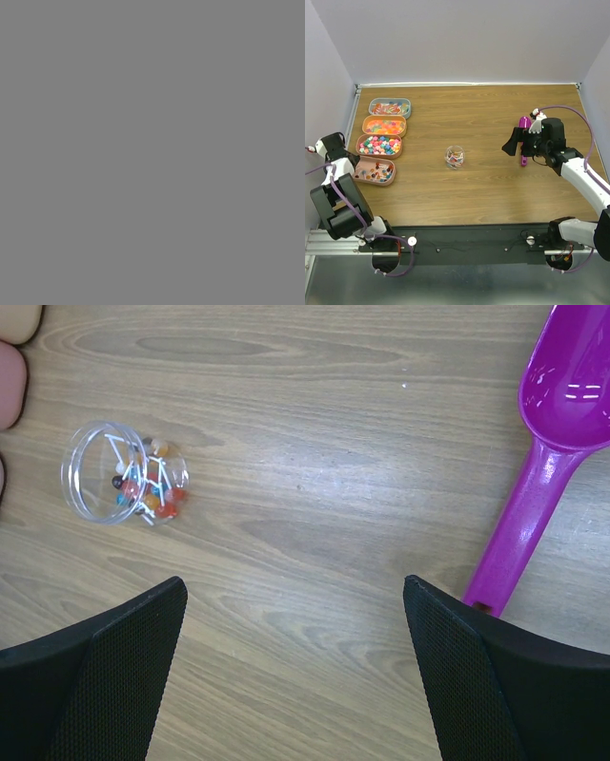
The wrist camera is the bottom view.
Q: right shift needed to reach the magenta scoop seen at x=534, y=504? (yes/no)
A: yes
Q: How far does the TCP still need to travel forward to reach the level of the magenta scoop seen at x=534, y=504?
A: roughly 54 millimetres
